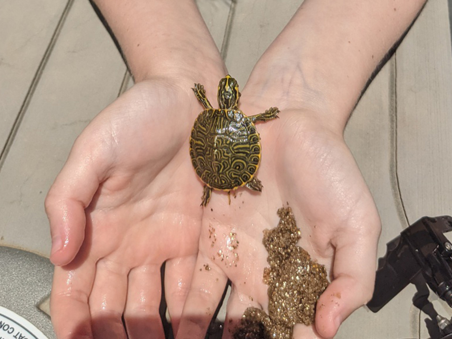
1. the turtle shell @ 225,148 how wide
Answer in a sentence.
The estimated width of the turtle shell @ 225,148 is 3.0 cm.
